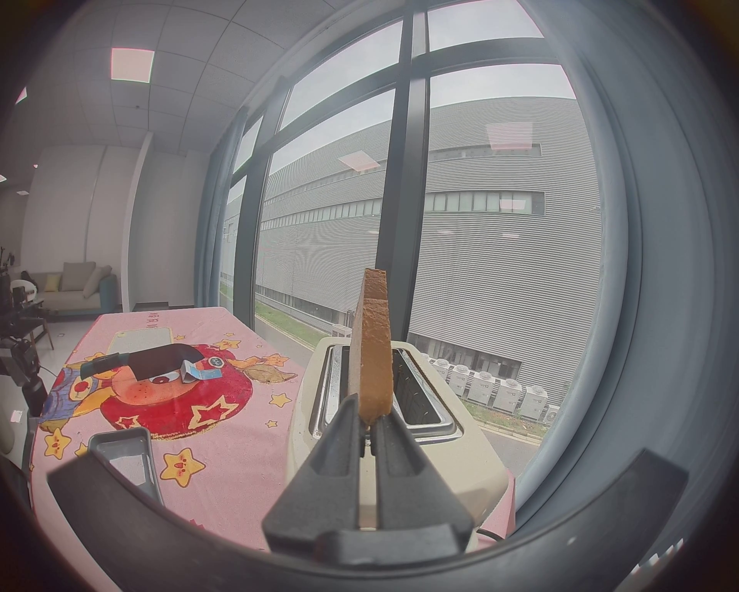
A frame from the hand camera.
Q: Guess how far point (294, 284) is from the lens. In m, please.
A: It's about 1.081 m away.
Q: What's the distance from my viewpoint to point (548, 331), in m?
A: 0.391 m from the camera.
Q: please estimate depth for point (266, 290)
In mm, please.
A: It's roughly 1330 mm from the lens.
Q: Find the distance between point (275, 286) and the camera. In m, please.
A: 1.232 m.
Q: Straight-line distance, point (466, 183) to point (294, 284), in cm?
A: Looks like 94.7 cm.
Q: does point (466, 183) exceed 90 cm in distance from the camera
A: nope
